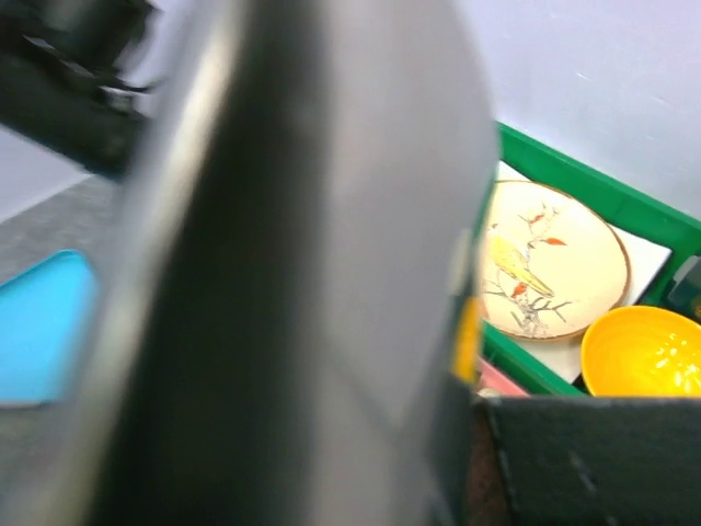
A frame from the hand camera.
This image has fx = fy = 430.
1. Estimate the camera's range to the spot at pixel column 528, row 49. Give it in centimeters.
About 52.7 centimeters.
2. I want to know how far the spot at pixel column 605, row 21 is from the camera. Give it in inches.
About 17.5 inches.
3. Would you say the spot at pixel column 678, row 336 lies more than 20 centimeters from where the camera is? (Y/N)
Y.
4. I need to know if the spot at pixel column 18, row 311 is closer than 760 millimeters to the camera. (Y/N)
Y.
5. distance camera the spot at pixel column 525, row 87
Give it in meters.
About 0.560 meters.
